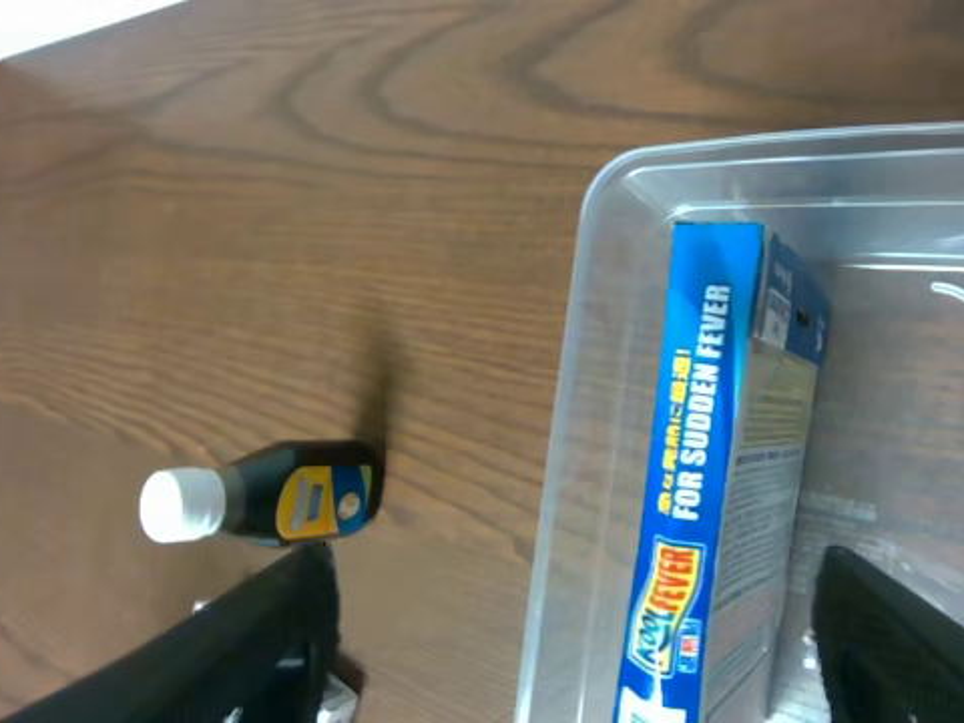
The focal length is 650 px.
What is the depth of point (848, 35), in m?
0.26
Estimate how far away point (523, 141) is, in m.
0.33
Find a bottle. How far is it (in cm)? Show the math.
Location: (296, 493)
Edge pixels: (140, 498), (379, 491)
Apparent size = √((379 − 140)² + (498 − 491)²) = 239 px
Physical size ≈ 11.1 cm
Depth = focal length × physical size / apparent size = 650 × 11.1 / 239 = 30.2 cm
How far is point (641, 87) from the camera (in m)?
0.30
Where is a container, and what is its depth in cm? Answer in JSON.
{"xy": [956, 223], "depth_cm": 19.2}
